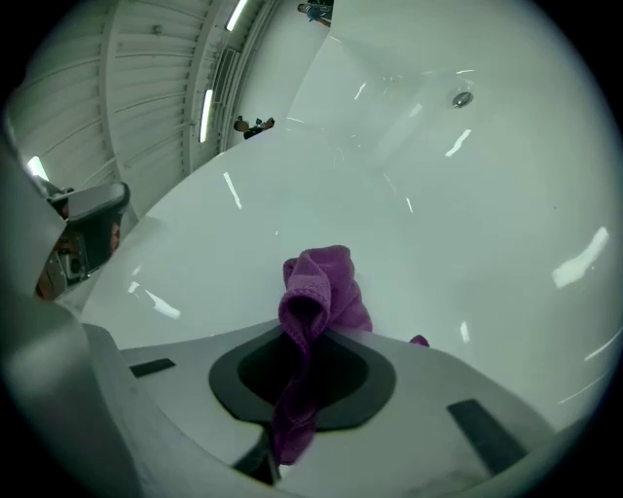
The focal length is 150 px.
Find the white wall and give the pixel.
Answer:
(408, 214)

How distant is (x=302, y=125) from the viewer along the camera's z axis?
0.740m

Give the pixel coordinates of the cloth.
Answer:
[315,296]

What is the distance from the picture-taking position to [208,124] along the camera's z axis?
2.559 metres

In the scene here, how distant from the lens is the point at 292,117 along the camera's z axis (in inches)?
28.90
